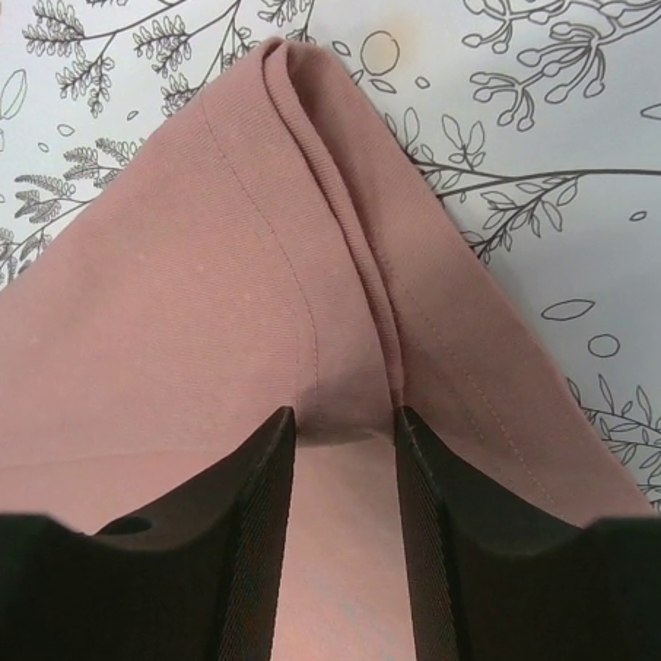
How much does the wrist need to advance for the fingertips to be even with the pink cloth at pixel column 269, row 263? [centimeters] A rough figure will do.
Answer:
3
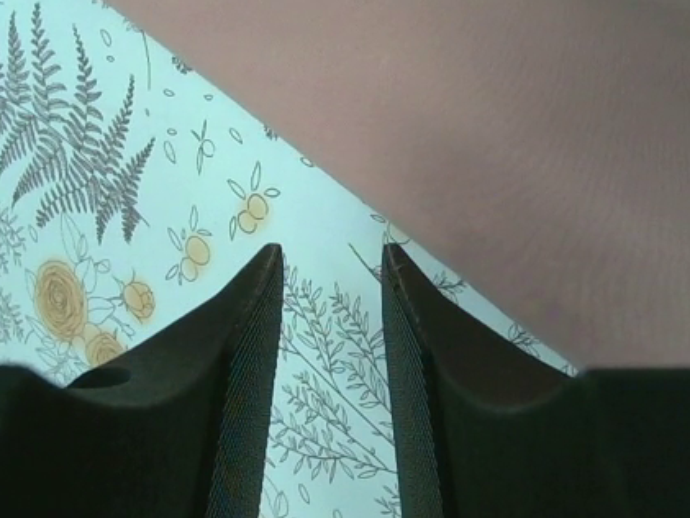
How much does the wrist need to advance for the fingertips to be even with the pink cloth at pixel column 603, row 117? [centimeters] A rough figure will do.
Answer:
4
